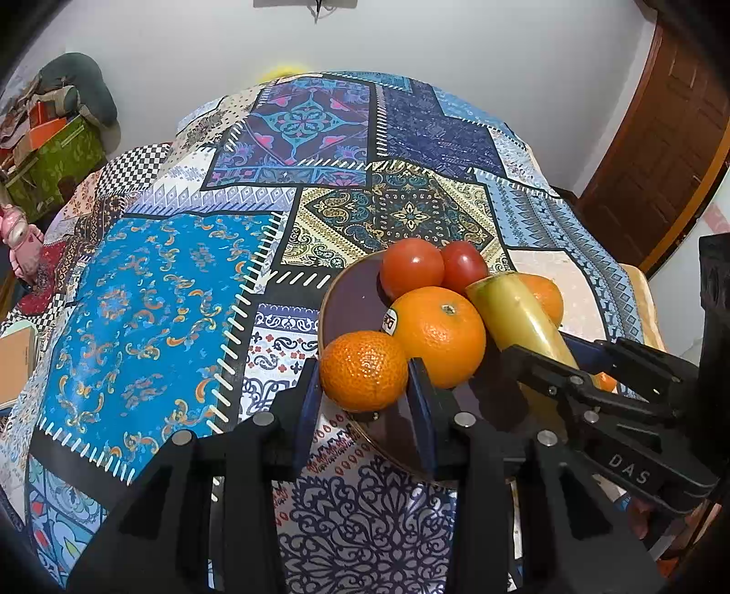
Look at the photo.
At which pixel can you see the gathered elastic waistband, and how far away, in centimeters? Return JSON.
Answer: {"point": null, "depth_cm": null}
In this picture, how far from the camera is the small mandarin at 362,370 (centimeters)? Return JSON.
Answer: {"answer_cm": 10.0}
I need to know which of pixel 402,55 and the dark plate at 346,301 is farther from the camera. Return JSON.
Answer: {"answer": "pixel 402,55"}
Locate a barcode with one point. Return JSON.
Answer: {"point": null}
